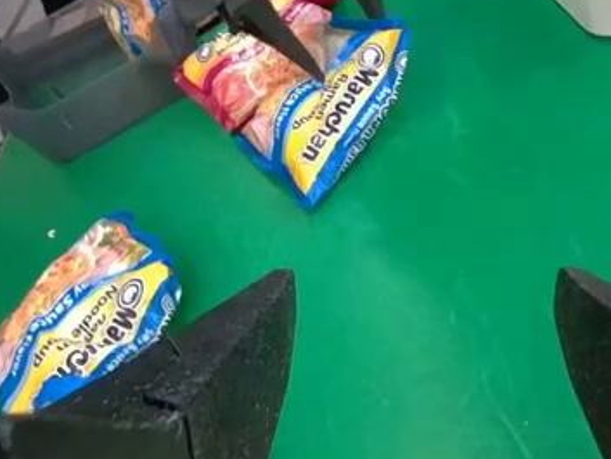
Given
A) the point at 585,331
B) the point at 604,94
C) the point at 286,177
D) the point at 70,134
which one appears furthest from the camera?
the point at 70,134

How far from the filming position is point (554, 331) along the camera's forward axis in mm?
267

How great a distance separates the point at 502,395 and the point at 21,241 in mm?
424

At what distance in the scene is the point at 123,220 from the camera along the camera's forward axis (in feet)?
1.428

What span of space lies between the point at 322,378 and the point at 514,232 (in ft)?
0.435

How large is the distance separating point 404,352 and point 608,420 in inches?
8.32

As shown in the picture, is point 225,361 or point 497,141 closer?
point 225,361

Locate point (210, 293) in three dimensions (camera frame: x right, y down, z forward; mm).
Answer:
(-60, 41, 384)

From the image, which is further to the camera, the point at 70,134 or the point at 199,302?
the point at 70,134

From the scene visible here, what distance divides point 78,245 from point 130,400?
1.282 ft

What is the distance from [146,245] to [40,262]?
0.130 meters

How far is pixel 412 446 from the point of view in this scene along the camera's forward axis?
0.873 ft

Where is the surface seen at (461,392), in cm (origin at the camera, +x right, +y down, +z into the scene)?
(7.5, 7.9, 27.1)

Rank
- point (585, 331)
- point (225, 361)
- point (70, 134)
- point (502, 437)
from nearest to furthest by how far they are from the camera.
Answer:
point (225, 361) → point (585, 331) → point (502, 437) → point (70, 134)

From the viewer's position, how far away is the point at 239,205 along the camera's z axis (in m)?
0.427

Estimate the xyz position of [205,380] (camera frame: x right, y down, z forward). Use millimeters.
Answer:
(-11, 17, 69)

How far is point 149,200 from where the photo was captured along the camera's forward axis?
0.477m

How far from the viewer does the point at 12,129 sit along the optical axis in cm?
53.3

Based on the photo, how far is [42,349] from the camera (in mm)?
373

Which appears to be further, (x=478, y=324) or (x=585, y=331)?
(x=478, y=324)

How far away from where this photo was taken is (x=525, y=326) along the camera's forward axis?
27.5cm

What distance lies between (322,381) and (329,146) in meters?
0.156

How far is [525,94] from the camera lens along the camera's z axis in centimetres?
37.1
